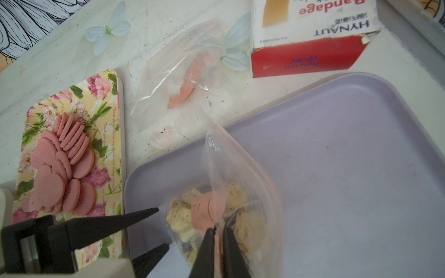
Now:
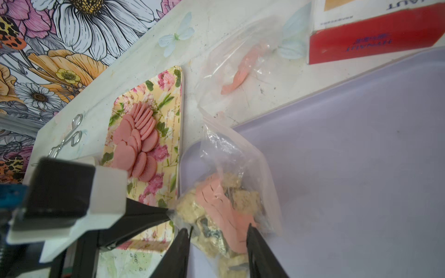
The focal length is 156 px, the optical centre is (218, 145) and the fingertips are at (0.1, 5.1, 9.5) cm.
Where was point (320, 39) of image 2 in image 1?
[261, 57]
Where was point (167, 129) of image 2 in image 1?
[106, 148]
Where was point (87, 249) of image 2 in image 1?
out of view
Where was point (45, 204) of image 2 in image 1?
out of view
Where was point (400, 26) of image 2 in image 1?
[325, 50]
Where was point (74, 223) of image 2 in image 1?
out of view
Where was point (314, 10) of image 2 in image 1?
[254, 25]
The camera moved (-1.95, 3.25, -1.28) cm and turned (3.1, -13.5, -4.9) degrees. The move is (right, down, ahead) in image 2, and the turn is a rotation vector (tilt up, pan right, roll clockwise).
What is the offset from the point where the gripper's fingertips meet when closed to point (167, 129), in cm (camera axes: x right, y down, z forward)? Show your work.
Match in image 1: (106, 148)
Lens distortion: small, but non-square pixels can throw off triangulation
Depth by eye ≈ 28.5 cm
Right of the camera ≈ -9.2 cm
Down from the camera ≈ -2.7 cm
From the fingertips = (right, down, depth) − fingertips = (-9.2, -2.7, 28.5) − (0.1, 5.1, 9.5) = (-9.3, -7.8, 19.0) cm
Between the fingers? no
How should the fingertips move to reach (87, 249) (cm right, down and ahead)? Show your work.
Match in image 1: out of view, so can't triangulate
Depth by eye ≈ 13.9 cm
Right of the camera ≈ -11.7 cm
Down from the camera ≈ 8.7 cm
From the fingertips = (right, down, depth) − fingertips = (-11.7, 8.7, 13.9) − (0.1, 5.1, 9.5) = (-11.8, 3.6, 4.4) cm
Between the fingers? no
